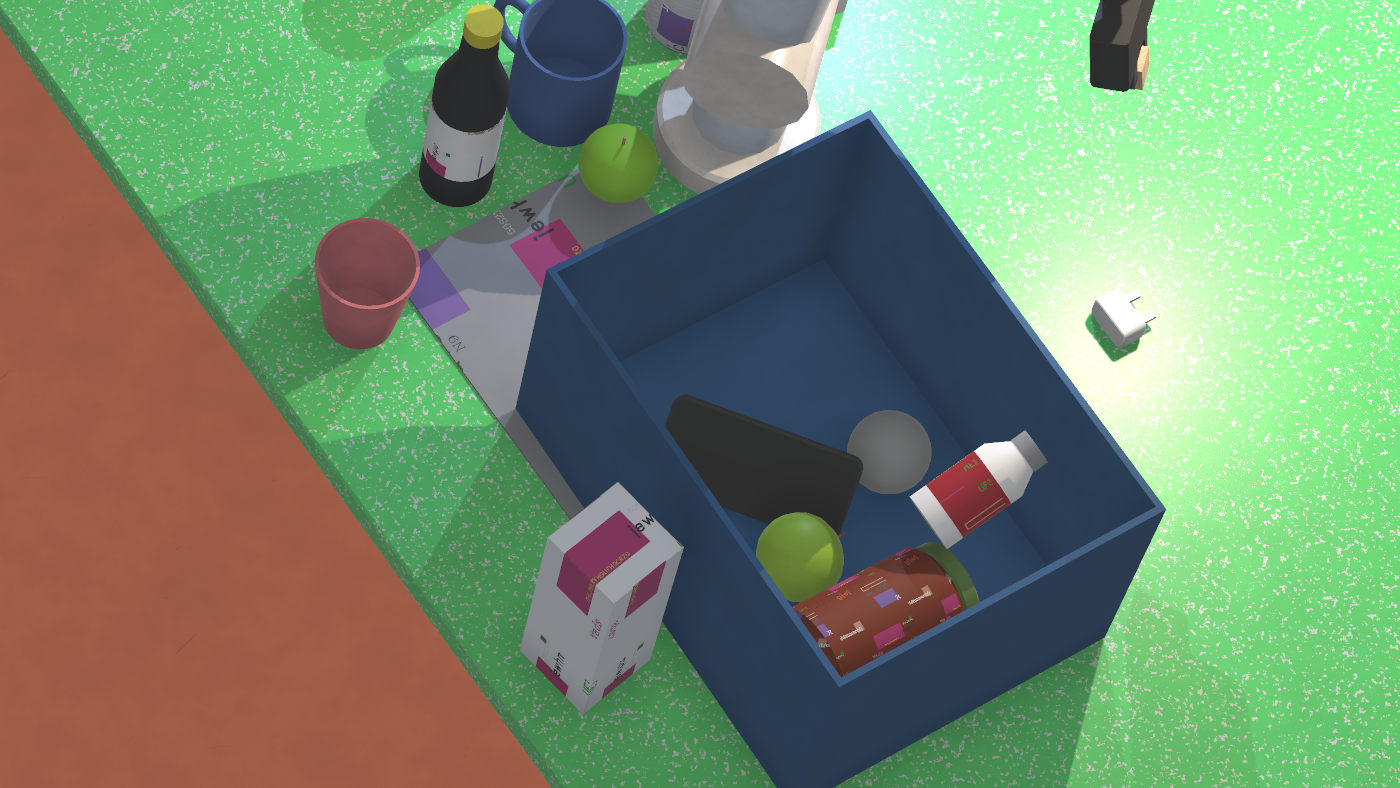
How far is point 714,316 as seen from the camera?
13.073ft

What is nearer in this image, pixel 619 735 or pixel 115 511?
pixel 619 735

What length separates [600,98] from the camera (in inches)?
157.48

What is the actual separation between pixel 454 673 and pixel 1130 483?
1.22 metres

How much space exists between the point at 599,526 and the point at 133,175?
1.855ft

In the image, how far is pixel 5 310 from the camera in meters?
4.91

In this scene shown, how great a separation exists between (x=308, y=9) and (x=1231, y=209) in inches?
30.83

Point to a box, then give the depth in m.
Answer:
(600, 597), 3.647 m

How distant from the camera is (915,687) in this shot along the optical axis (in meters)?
3.71

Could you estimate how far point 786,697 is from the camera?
3.69m

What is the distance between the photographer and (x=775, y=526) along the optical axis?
12.578 ft

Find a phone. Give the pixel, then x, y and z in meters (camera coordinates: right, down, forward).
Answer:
(763,464), at (0.050, 0.055, 3.879)

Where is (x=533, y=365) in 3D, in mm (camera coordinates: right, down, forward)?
(-130, -22, 3845)

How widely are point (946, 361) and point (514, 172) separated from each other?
0.40 m

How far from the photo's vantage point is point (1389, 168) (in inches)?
163.46

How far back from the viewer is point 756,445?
387.5cm

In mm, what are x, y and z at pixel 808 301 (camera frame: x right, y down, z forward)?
(88, -75, 4004)

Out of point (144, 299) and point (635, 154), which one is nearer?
point (635, 154)

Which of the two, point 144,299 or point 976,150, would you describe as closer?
point 976,150
